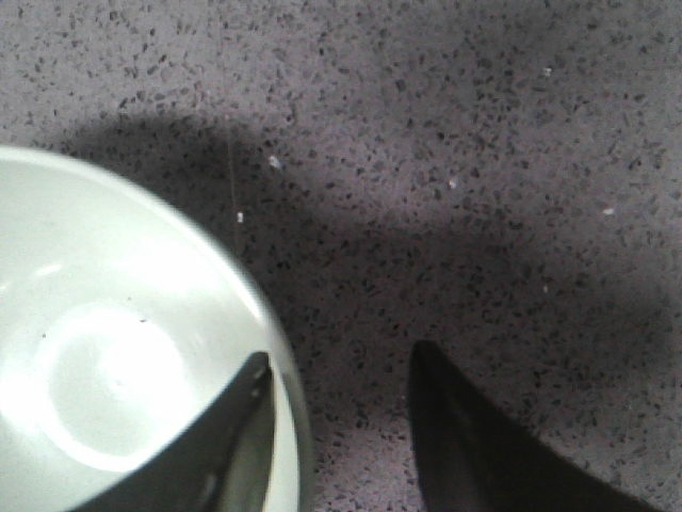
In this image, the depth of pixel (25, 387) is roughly 16.6 centimetres.
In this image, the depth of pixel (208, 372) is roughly 16.2 centimetres.
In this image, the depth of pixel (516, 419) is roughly 15.8 centimetres.
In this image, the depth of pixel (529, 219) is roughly 15.4 centimetres.
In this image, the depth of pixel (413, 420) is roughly 10.9 centimetres.
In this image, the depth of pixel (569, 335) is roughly 15.5 centimetres.
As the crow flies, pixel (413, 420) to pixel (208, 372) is 7.6 centimetres.
